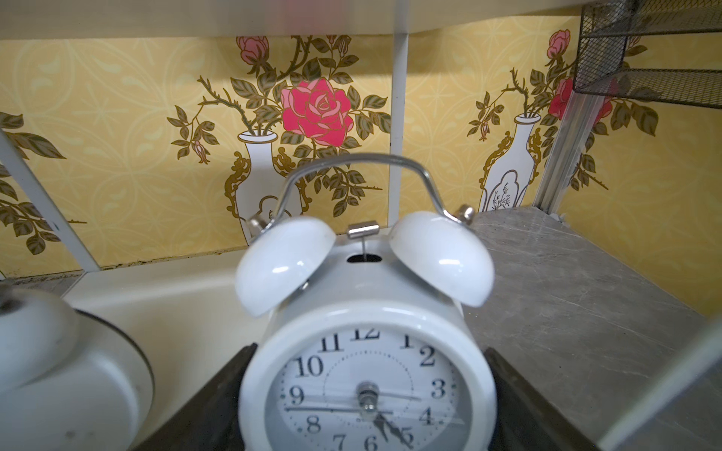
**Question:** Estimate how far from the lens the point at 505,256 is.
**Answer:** 473 millimeters

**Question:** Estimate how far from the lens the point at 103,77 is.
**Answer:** 367 millimeters

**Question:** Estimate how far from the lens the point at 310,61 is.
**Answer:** 415 millimeters

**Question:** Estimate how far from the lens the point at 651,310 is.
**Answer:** 368 millimeters

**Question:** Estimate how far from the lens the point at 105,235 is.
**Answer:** 473 millimeters

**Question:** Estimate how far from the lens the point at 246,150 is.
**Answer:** 457 millimeters

